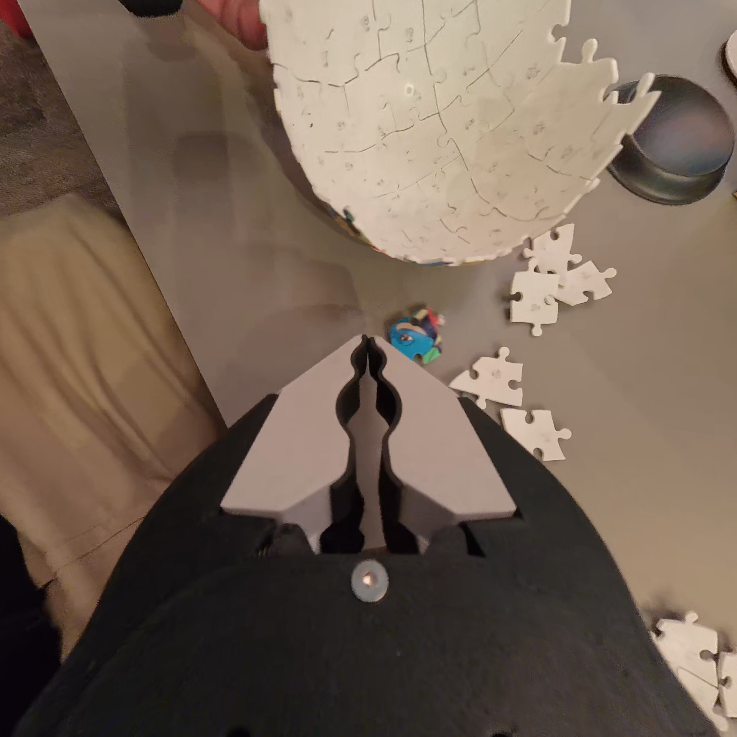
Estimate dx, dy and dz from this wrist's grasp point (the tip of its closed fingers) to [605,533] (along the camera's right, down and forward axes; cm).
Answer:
(12.2, 10.0, 0.7)

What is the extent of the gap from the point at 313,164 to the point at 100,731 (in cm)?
16.5

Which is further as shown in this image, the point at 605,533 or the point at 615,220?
the point at 615,220

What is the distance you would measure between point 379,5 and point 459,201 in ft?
0.286

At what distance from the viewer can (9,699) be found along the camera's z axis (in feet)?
0.364

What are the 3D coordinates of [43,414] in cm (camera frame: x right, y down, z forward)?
(-15.6, 2.2, 14.8)

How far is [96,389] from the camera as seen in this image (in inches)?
6.28

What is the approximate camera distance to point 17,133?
888 millimetres

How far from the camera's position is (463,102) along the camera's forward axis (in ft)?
0.516

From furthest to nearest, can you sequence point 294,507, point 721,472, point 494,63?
point 721,472, point 494,63, point 294,507

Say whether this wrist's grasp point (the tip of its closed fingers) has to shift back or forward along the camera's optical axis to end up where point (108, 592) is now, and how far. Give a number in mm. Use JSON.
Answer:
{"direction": "back", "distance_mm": 101}

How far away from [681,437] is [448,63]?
0.232 m

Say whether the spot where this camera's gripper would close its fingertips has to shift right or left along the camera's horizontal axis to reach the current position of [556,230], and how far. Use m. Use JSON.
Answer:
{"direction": "right", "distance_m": 0.111}

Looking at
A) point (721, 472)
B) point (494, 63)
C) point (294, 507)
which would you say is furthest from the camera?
point (721, 472)

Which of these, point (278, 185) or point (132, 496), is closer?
point (132, 496)

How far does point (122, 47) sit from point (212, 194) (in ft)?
0.352

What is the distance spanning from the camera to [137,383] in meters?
0.169

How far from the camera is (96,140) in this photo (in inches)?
6.71

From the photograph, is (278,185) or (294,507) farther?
(278,185)

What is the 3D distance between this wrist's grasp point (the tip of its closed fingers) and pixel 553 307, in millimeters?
108

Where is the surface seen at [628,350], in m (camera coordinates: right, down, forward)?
(0.150, -0.010, 0.178)

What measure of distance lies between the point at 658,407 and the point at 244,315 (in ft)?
0.767

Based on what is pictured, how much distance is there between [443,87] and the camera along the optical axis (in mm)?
156

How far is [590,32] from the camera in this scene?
8.41 inches

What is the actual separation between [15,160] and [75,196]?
1169mm

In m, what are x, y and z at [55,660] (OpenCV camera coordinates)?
(-0.128, 0.119, 0.126)

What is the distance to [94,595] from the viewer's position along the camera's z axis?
0.134 metres
